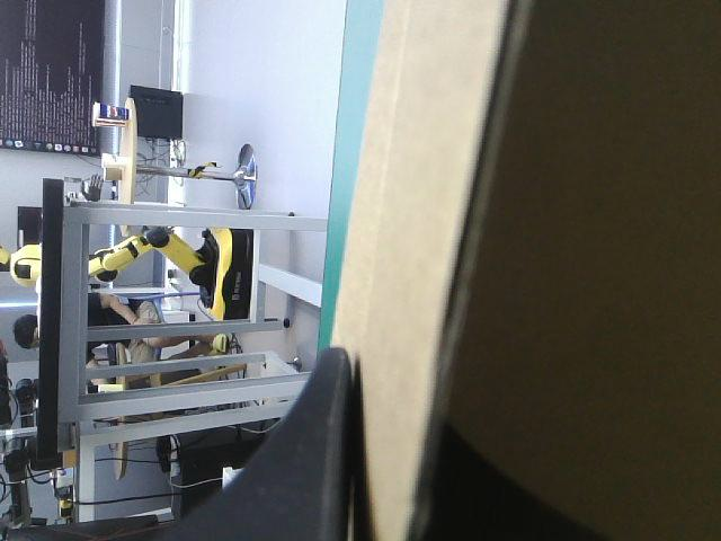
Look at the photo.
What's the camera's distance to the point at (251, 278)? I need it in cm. About 249.3 cm.
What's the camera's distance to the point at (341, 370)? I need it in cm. About 10.4 cm.
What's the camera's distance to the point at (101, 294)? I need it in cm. About 323.0 cm.
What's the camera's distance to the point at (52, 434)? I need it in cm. About 125.7 cm.
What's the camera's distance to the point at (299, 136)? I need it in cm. About 244.5 cm.
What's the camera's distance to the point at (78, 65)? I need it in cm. About 392.6 cm.
